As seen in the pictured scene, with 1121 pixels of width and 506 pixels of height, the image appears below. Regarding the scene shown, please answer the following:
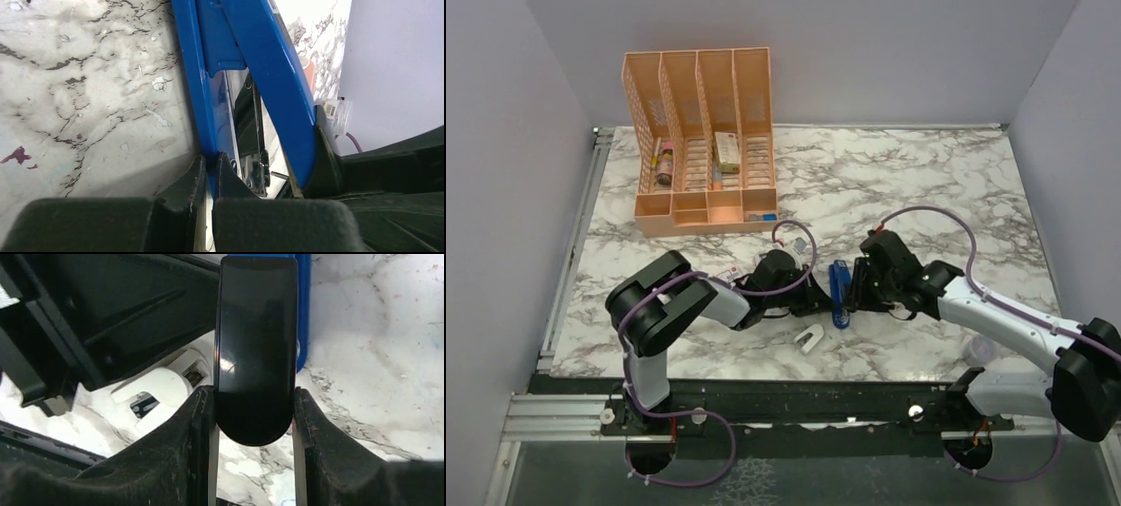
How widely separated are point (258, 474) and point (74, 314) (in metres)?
0.16

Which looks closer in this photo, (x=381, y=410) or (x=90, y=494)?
(x=90, y=494)

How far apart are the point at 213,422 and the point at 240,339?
0.03 metres

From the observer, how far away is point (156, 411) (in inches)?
9.61

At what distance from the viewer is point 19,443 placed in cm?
37.0

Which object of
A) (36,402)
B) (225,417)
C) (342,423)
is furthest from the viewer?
(342,423)

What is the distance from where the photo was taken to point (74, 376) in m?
0.18

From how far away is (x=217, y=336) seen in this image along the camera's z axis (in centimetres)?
12.9

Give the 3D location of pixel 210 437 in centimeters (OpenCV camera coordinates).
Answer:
(-0.2, 1.4, 9.7)

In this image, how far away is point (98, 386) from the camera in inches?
7.09

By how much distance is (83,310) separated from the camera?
0.554ft

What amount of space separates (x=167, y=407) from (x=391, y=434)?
127 mm

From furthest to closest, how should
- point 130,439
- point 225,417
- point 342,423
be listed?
point 130,439, point 342,423, point 225,417

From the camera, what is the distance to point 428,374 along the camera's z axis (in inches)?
7.17

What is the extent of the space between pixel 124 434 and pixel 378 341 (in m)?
0.20

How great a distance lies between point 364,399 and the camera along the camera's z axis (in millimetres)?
204

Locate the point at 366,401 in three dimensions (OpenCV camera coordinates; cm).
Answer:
(7.7, 1.2, 20.4)

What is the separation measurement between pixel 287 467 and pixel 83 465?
302 mm

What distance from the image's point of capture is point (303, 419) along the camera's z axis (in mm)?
106

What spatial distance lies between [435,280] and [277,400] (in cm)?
9.9

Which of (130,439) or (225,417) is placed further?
(130,439)

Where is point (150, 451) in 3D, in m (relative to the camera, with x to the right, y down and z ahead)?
(-0.015, 0.015, 0.089)

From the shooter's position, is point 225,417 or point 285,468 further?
point 225,417
